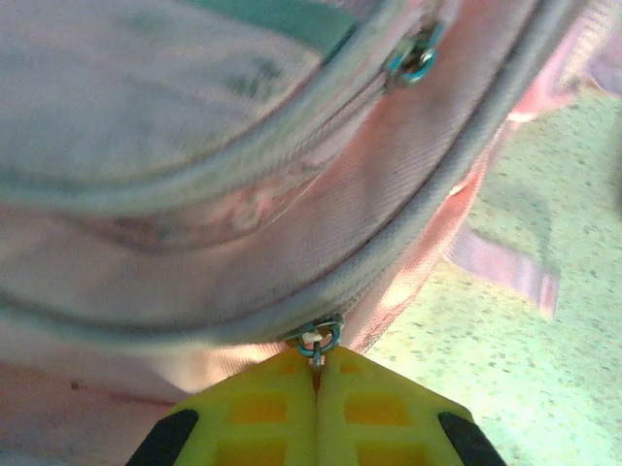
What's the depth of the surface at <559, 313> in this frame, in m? 0.265
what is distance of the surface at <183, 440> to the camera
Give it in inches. 2.2
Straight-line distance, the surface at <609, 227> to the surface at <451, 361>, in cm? 17.1
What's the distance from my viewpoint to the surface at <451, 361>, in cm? 23.8
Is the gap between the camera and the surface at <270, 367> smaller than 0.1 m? yes
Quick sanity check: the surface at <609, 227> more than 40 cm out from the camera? no
